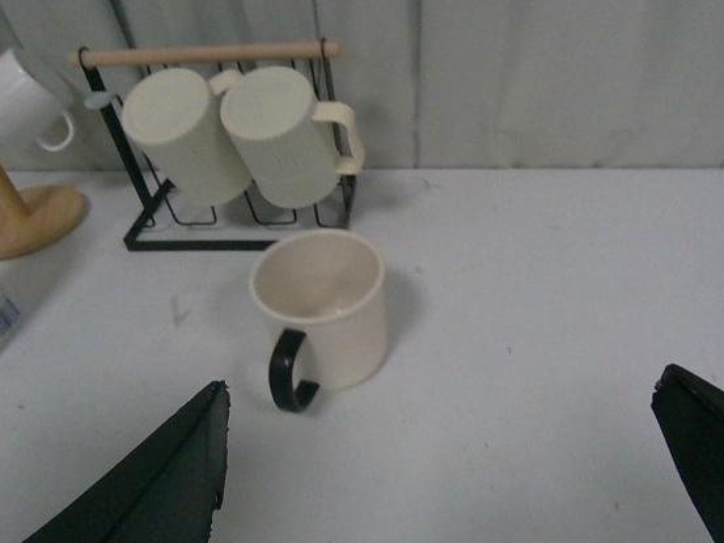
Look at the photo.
Q1. nearer the camera? the spot at column 178, row 463 or the spot at column 436, row 302
A1. The spot at column 178, row 463.

Q2. Could you tell me how far apart the spot at column 445, row 356 and the spot at column 448, row 191 really are?
A2. 22.7 centimetres.

Q3. Can you see whether the spot at column 448, row 191 or the spot at column 445, row 356 is farther from the camera?
A3. The spot at column 448, row 191.

Q4. Could you estimate how far the spot at column 424, row 155 is from the camera?
A4. 58.5 centimetres.

Q5. Looking at this photo, what's the depth of the spot at column 259, row 428?
A5. 37.1 centimetres.

Q6. From this vantage point, how far off is the spot at column 41, row 76?
A6. 48.9 centimetres.

